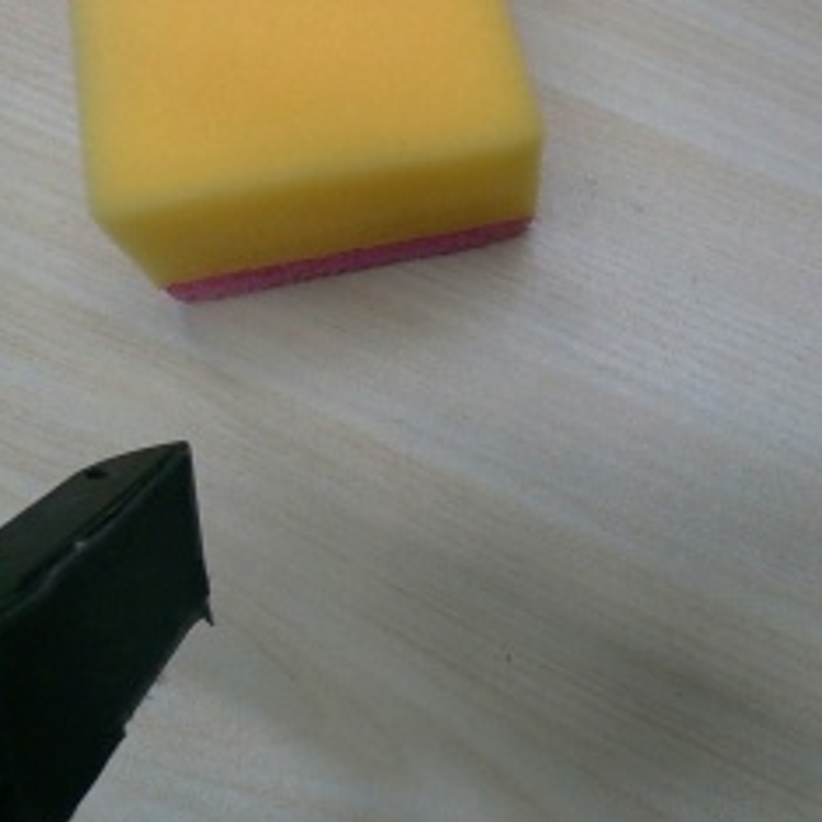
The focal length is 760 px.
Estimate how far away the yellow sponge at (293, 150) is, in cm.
11.4
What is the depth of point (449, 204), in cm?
12.8
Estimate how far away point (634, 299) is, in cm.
14.4
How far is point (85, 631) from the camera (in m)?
0.07
